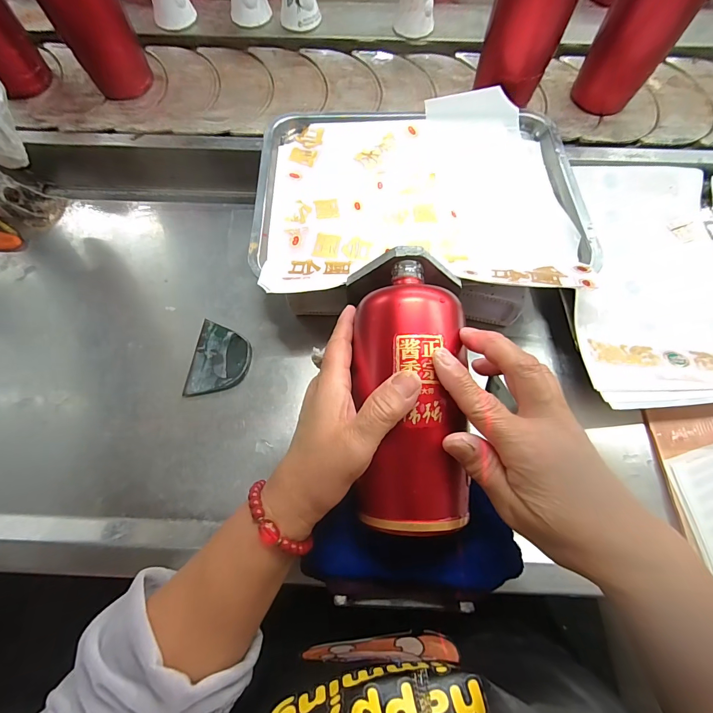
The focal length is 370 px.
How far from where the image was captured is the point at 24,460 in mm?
358

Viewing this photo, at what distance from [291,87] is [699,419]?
63.9 centimetres

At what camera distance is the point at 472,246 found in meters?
0.39

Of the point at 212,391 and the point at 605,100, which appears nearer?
the point at 212,391

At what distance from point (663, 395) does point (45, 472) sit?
58.1 cm

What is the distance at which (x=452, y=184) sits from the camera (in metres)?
0.43

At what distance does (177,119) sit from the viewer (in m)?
0.51

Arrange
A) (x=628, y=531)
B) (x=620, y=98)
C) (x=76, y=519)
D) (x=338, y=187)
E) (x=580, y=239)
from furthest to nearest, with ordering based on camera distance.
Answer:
(x=620, y=98) → (x=338, y=187) → (x=580, y=239) → (x=76, y=519) → (x=628, y=531)

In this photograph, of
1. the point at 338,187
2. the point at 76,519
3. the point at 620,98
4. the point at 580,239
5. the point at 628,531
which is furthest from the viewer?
the point at 620,98

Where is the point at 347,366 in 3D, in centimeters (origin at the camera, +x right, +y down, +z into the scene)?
(-0.6, 0.7, 25.7)

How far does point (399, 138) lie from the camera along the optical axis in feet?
1.50

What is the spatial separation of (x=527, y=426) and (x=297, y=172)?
37.6cm

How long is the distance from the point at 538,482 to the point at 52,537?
1.282 ft

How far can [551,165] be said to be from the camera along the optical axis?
426mm

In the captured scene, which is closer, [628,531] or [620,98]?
[628,531]

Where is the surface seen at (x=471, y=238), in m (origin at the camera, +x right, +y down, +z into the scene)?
(0.121, -0.125, 0.392)

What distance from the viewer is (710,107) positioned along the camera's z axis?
0.53 meters

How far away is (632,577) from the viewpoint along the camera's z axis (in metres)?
0.19

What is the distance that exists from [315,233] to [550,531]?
0.33 m

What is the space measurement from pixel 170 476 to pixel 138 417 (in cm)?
7.1

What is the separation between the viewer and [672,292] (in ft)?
1.40

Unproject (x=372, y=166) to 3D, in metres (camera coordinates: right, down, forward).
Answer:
(0.019, -0.225, 0.441)
